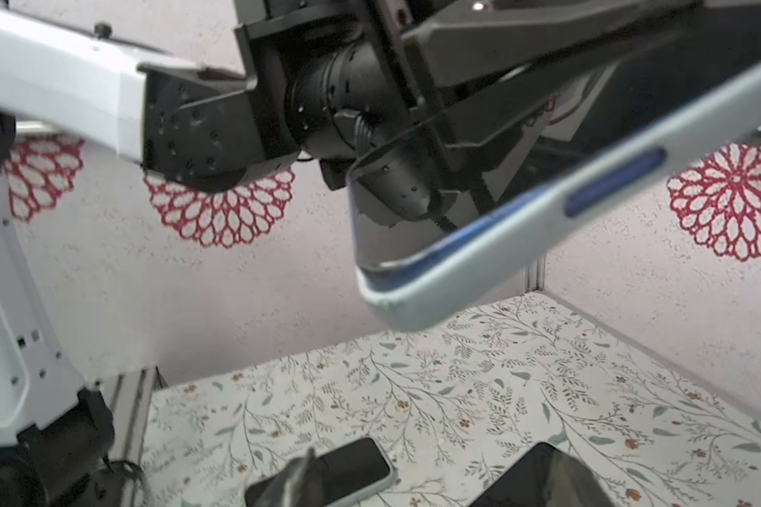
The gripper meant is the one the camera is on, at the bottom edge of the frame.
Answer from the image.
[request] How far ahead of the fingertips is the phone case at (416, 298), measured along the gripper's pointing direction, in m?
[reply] Around 0.007 metres forward.
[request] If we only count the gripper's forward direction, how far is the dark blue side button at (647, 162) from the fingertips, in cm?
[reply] Approx. 1.7 centimetres.
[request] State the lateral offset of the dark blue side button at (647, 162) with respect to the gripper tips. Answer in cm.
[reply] Roughly 4.0 centimetres to the right.
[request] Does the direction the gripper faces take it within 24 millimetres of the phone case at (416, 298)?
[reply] no
